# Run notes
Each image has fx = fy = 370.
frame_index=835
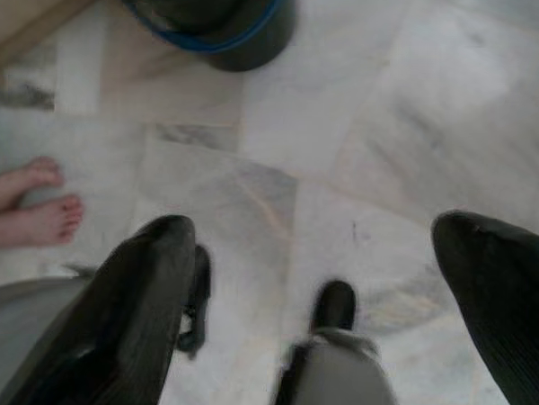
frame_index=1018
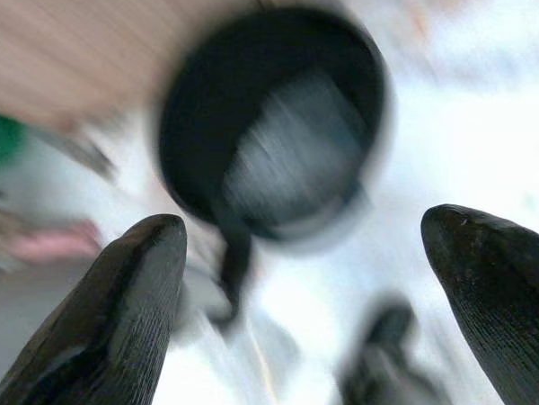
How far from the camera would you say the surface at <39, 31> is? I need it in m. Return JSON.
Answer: {"value_m": 0.459}
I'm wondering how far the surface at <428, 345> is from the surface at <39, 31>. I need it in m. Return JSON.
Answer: {"value_m": 0.704}
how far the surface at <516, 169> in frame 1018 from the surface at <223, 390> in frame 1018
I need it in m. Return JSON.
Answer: {"value_m": 0.628}
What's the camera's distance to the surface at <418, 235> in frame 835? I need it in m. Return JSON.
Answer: {"value_m": 0.606}
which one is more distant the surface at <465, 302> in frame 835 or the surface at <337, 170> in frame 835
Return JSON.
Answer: {"value": "surface at <337, 170> in frame 835"}
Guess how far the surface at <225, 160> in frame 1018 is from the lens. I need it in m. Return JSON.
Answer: {"value_m": 0.555}
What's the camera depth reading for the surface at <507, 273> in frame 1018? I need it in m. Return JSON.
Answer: {"value_m": 0.067}
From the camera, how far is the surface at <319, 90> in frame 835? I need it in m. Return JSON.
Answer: {"value_m": 0.659}
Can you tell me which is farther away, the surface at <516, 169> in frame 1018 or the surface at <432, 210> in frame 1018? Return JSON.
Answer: {"value": "surface at <516, 169> in frame 1018"}
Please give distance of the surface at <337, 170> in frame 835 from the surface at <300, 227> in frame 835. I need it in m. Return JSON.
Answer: {"value_m": 0.120}
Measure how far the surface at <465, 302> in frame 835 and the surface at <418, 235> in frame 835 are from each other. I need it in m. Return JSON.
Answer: {"value_m": 0.559}
